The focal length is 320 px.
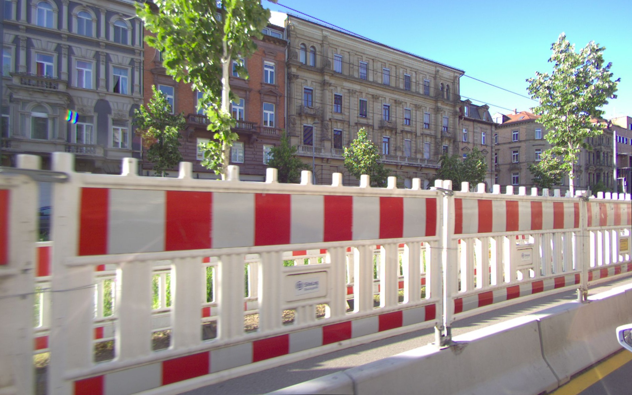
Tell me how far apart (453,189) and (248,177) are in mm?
21866

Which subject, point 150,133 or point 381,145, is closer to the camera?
point 150,133

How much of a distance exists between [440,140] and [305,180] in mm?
20696

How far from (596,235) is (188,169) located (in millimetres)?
27134

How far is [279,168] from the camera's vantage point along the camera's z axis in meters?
26.3

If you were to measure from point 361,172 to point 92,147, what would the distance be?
19.0 metres

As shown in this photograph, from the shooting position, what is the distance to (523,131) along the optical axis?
56.5 m

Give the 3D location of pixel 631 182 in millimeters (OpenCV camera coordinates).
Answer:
(65740, -3569, 68003)

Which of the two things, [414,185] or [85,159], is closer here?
[85,159]

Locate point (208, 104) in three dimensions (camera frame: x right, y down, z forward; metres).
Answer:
(-1.40, -1.16, 4.11)

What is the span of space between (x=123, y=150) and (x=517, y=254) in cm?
2626

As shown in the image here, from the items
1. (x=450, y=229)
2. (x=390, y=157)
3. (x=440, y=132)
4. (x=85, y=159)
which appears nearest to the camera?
(x=450, y=229)

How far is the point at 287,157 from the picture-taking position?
26.4 meters

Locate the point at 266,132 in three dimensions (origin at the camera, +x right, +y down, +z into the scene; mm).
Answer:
(-4871, -5989, 30121)

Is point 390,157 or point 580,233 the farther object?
point 390,157

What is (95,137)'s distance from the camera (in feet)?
77.3

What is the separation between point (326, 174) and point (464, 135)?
23.7 meters

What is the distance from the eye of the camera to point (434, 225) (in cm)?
231

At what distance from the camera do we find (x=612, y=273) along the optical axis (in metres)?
3.87

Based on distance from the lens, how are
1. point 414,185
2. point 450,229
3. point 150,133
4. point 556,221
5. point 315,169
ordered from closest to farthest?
point 450,229 → point 556,221 → point 150,133 → point 315,169 → point 414,185

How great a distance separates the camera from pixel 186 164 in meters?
26.6

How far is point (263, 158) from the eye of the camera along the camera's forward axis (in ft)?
100

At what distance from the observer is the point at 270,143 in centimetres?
3084
